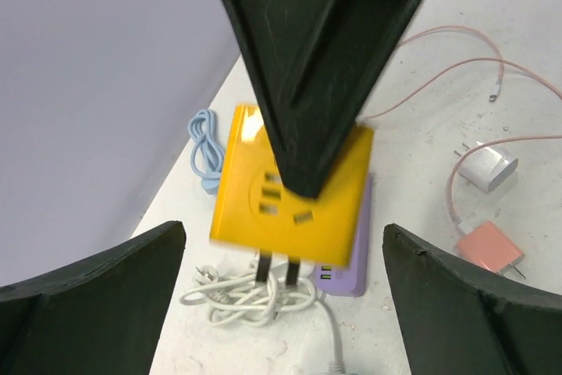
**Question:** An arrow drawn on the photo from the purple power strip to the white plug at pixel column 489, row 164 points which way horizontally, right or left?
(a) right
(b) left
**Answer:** (a)

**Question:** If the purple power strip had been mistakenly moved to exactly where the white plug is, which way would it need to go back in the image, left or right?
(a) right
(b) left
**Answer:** (b)

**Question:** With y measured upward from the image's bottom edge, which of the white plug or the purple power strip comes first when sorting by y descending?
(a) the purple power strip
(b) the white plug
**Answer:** (b)

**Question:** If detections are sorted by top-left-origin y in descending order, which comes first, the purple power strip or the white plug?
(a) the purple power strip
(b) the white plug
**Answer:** (a)

